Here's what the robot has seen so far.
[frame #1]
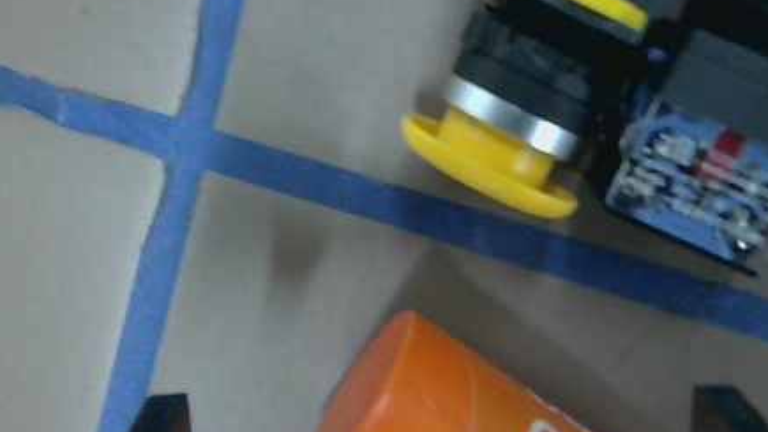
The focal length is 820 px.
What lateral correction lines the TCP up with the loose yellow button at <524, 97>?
Right by 1.7 cm.
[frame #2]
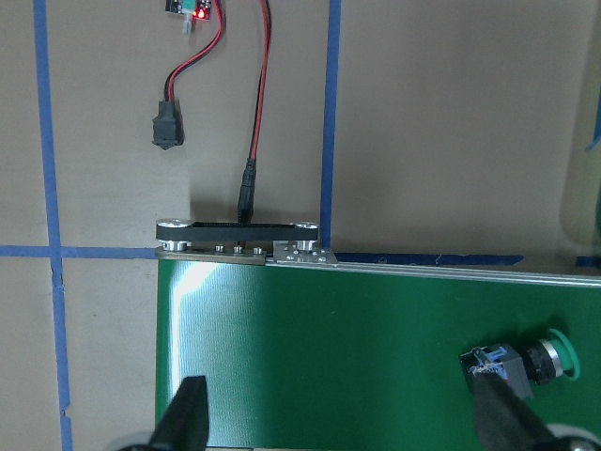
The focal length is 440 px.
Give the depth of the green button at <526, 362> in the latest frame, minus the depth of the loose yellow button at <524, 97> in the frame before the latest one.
17.4 cm.
